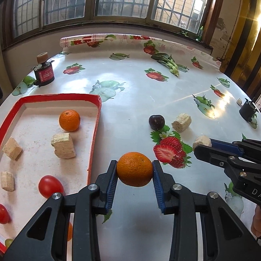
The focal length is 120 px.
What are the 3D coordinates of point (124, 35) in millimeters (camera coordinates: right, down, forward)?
(-28, -394, 404)

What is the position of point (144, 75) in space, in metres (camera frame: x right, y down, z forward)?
(0.041, -0.167, 0.348)

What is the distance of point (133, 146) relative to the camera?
7.63 inches

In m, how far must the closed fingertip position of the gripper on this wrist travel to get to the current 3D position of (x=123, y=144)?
0.067

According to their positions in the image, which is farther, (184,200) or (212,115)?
(212,115)

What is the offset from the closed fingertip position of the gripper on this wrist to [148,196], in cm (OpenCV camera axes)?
(1.9, 5.2, 1.8)

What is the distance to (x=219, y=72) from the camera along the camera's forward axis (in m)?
0.547

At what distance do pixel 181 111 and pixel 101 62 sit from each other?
0.319 metres

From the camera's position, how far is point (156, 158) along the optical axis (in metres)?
0.185

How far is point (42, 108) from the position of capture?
218 mm

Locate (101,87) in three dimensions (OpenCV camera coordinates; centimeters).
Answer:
(-7.0, -10.4, 28.4)

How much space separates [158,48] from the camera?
0.498 m

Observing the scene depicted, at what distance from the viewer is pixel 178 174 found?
0.562ft

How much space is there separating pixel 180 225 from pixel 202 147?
103mm

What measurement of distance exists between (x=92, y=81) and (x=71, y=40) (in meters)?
0.293

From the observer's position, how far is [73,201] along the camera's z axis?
0.067 m

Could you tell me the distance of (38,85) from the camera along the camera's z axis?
0.870 ft

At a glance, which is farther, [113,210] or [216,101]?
[216,101]

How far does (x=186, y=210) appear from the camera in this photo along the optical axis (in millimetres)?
54

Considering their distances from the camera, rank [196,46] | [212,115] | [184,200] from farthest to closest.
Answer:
[196,46]
[212,115]
[184,200]

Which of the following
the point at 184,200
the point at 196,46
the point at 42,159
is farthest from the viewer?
the point at 196,46

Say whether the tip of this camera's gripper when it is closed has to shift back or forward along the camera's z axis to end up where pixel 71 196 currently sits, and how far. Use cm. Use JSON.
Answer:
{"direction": "back", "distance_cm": 5.9}

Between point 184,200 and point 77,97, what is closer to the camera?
point 184,200

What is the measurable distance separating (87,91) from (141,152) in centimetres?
18.9

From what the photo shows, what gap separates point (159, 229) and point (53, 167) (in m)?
0.171

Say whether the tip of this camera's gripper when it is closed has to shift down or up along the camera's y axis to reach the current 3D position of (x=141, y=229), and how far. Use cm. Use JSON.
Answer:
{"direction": "down", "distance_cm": 8.8}

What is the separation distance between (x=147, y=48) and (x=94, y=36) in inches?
10.10
